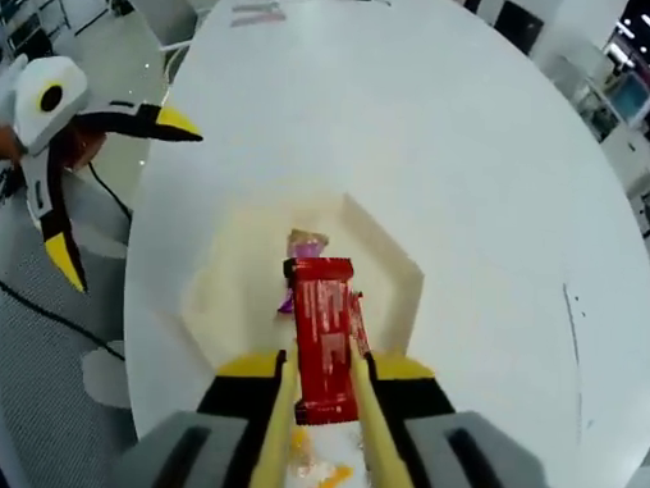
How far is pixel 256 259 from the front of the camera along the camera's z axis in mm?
257

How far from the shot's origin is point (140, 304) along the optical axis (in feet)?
0.761

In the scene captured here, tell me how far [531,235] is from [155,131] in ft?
1.557

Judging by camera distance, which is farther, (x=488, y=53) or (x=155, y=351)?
(x=488, y=53)

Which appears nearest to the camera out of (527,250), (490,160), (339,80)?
(527,250)

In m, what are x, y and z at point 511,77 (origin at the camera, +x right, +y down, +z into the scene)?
(0.527, -0.465, 0.513)

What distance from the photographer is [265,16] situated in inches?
19.82

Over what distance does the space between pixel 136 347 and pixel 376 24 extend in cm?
81.8

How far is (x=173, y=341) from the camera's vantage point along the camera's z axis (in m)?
0.223

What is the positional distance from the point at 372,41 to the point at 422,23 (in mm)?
317

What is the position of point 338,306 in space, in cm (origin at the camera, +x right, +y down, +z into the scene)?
(0.7, 3.2, 13.4)

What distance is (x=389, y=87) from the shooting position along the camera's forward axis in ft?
1.296

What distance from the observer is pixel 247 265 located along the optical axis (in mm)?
253

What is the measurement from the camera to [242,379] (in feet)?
0.265

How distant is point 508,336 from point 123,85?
7.625 ft

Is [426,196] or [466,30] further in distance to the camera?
[466,30]

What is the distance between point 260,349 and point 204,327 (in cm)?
5.5

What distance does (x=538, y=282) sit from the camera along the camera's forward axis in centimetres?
27.8

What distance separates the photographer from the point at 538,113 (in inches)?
17.91

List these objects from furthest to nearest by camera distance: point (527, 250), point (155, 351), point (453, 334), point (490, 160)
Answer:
point (490, 160), point (527, 250), point (453, 334), point (155, 351)

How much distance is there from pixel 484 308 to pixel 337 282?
0.220m

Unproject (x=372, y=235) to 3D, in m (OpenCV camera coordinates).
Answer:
(0.046, -0.009, 0.257)

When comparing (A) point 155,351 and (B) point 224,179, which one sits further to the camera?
(B) point 224,179
